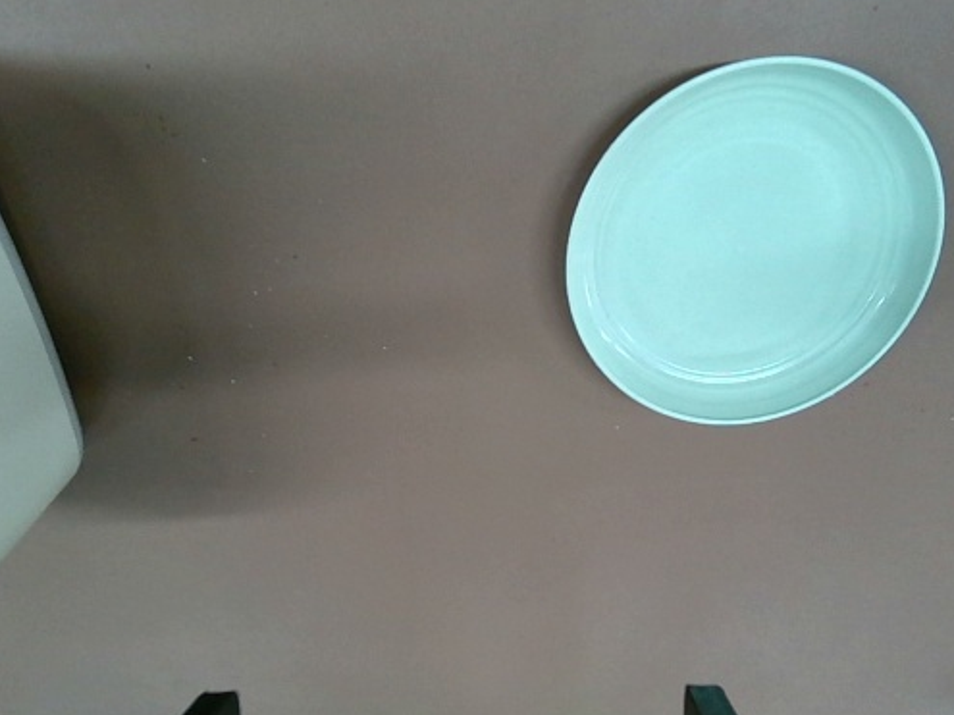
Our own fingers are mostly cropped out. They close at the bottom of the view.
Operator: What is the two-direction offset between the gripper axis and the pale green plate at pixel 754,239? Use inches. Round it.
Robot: Right: 5 in / up: 5 in
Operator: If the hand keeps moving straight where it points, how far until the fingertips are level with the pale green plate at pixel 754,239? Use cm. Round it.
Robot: Approx. 25 cm
